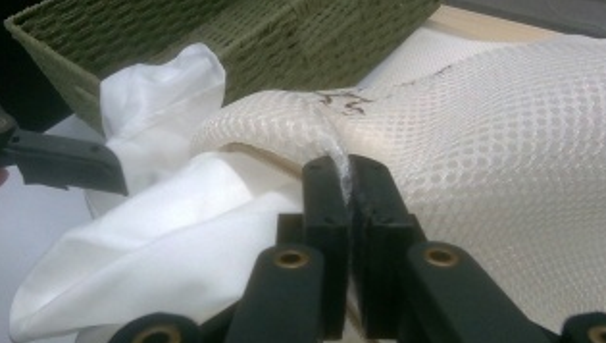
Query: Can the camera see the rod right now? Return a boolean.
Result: false
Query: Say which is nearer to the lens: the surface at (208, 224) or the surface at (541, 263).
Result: surface at (208, 224)
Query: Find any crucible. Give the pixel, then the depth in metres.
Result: no crucible in view
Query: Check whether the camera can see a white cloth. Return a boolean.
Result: true
